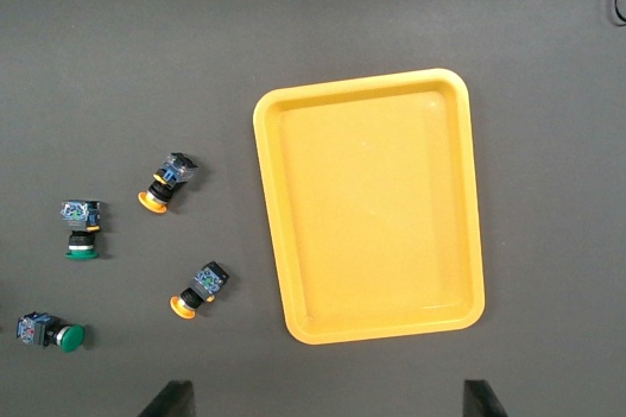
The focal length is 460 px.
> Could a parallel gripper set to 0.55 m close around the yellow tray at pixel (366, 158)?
yes
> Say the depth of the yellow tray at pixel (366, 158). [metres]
0.598
